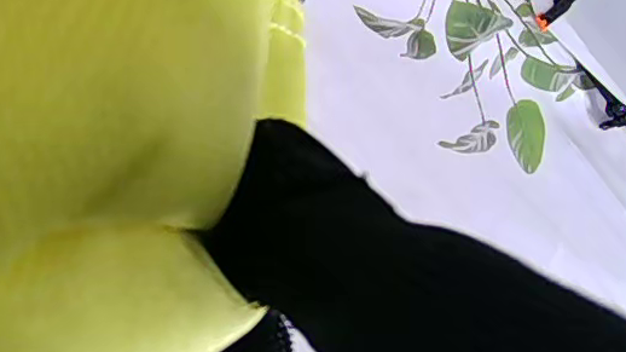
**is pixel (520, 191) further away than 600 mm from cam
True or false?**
true

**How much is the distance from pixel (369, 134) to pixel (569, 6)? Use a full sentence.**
As the crow flies, pixel (369, 134) to pixel (569, 6) is 444 mm.

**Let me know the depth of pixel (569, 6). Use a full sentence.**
Pixel (569, 6) has a depth from the camera of 1074 mm.

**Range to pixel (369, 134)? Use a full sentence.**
The z-distance from the camera to pixel (369, 134) is 802 mm.

